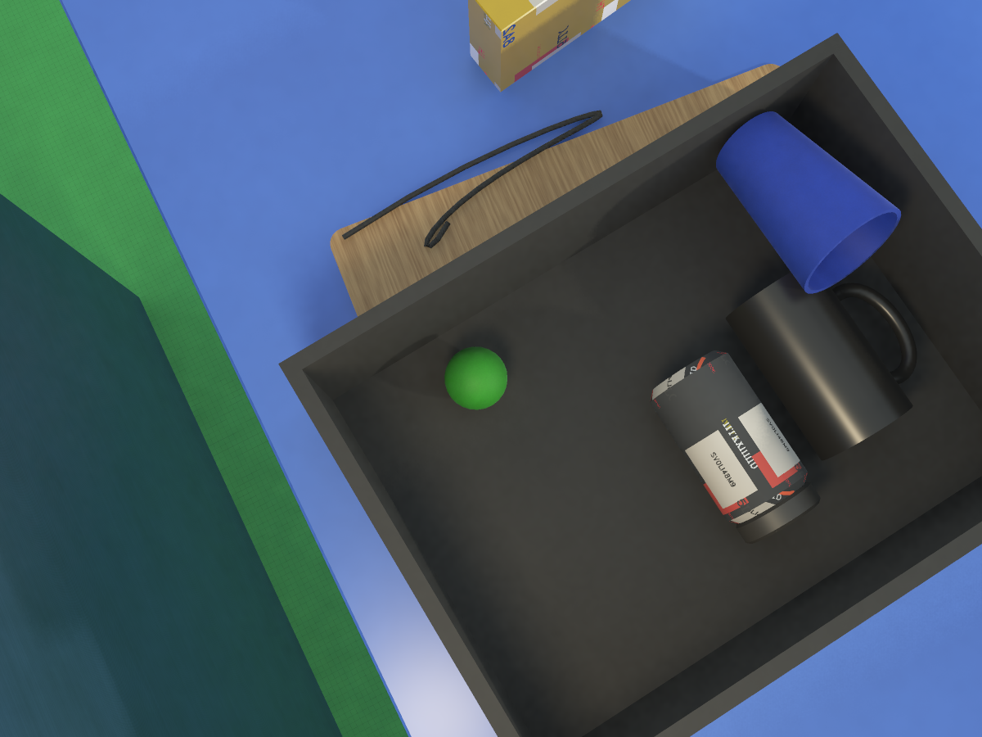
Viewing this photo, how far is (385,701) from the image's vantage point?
1501 millimetres

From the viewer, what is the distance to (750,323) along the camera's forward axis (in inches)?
26.61

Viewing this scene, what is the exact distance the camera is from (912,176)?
0.635 m

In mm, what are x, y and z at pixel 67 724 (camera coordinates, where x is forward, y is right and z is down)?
(702, -288, 242)

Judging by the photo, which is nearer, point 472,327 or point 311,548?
point 472,327

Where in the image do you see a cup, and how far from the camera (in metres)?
(804, 201), 0.622 metres

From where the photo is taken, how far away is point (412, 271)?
73.9 cm

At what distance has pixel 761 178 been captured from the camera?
641 mm

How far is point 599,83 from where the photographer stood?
767mm

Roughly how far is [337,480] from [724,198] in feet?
1.121

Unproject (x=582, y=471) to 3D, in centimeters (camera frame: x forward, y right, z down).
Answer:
(71.0, 6.3, 7.1)

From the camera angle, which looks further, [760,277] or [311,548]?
[311,548]

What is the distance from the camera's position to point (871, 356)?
26.08 inches

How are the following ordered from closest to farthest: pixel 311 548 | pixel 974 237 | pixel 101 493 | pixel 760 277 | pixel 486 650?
pixel 974 237 → pixel 486 650 → pixel 760 277 → pixel 101 493 → pixel 311 548

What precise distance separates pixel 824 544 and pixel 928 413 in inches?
4.68

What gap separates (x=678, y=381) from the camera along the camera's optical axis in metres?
0.663

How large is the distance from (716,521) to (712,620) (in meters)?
0.066

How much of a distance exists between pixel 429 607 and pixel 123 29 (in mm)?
498
